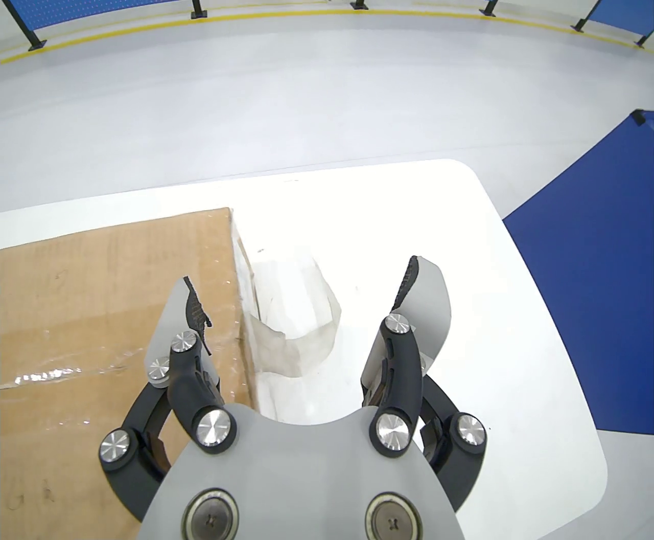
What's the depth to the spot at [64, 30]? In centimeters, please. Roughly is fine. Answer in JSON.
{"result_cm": 175}
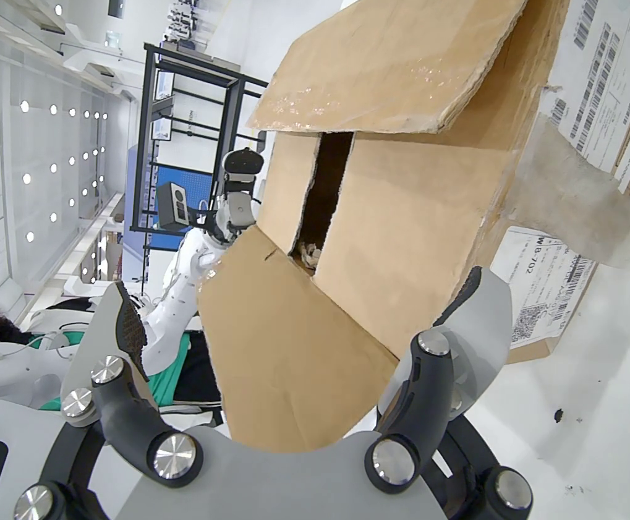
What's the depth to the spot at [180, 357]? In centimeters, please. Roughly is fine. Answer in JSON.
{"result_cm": 97}
